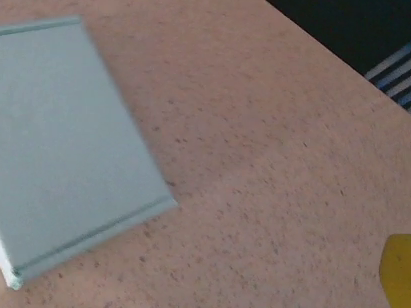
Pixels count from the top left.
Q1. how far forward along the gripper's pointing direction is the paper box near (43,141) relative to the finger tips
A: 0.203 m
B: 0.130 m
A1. B

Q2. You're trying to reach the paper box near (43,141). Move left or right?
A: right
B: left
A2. B

